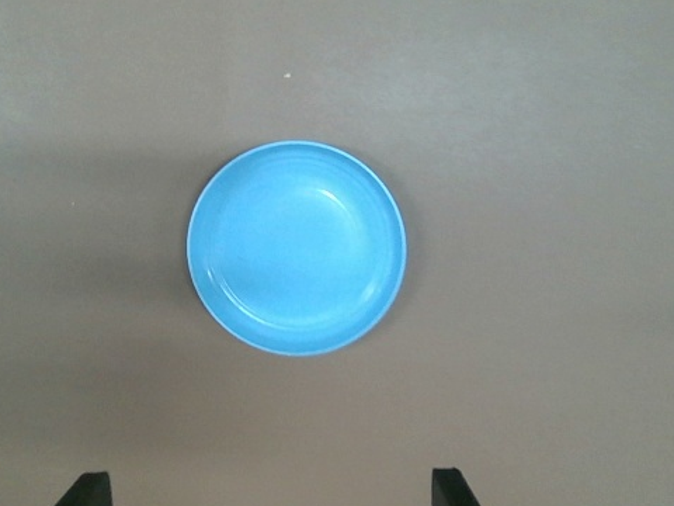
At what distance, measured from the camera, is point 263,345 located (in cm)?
51.5

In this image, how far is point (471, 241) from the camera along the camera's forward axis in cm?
51.6

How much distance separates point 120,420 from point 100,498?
0.468 meters

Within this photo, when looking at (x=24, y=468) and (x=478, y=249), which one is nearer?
(x=478, y=249)

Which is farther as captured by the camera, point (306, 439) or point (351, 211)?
point (306, 439)

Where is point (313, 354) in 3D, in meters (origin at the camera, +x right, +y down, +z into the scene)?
(-0.024, 0.102, 0.538)

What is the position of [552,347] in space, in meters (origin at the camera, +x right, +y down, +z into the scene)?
(0.211, 0.093, 0.539)

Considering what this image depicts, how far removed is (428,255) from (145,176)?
275 millimetres

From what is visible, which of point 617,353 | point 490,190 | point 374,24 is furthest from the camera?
point 617,353

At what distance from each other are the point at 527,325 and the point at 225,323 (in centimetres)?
29.1

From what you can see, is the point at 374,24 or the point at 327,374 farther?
the point at 327,374

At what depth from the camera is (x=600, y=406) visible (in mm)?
553

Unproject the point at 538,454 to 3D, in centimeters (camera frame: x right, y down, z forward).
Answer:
(20.9, 21.0, 56.5)

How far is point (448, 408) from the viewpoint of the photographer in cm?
55.3

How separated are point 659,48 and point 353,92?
0.261 metres

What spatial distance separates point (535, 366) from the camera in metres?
0.543

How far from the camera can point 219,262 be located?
0.507 metres

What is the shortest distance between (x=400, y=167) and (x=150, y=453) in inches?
15.50

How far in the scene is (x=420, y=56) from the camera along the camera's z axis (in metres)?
0.480

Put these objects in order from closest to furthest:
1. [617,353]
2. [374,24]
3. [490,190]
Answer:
1. [374,24]
2. [490,190]
3. [617,353]

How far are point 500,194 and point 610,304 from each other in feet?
0.504

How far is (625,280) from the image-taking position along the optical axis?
52.5 centimetres

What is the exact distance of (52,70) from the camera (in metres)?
0.479
